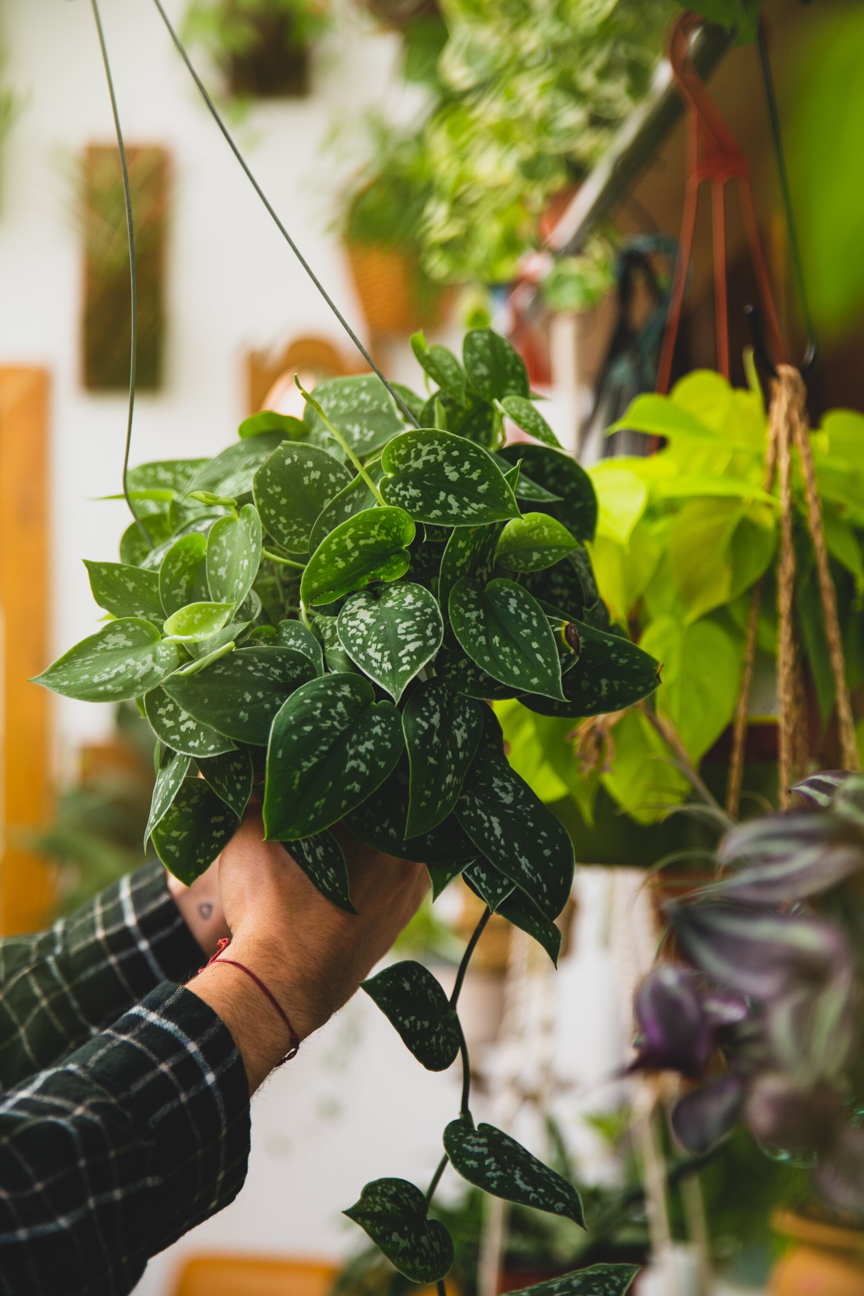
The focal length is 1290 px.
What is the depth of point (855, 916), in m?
0.406
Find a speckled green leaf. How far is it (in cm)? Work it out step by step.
Location: (517, 832)
Endpoints: (474, 758), (565, 903)
Apparent span = √((565 − 474)² + (903 − 758)²) = 171 px
Physical span ≈ 7.4 cm
Depth = focal length × physical span ÷ apparent span = 1290 × 7.4 ÷ 171 = 55.8 cm
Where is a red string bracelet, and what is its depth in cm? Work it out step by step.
Location: (265, 990)
Endpoints: (219, 941), (298, 1047)
Apparent span = √((298 − 219)² + (1047 − 941)²) = 132 px
Physical span ≈ 6.3 cm
Depth = focal length × physical span ÷ apparent span = 1290 × 6.3 ÷ 132 = 61.6 cm
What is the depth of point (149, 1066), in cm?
58.4
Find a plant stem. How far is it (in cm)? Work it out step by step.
Location: (341, 442)
Endpoints: (294, 375), (386, 506)
Apparent span = √((386 − 294)² + (506 − 375)²) = 160 px
Physical span ≈ 7.6 cm
Depth = focal length × physical span ÷ apparent span = 1290 × 7.6 ÷ 160 = 61.3 cm
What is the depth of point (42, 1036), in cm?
78.3
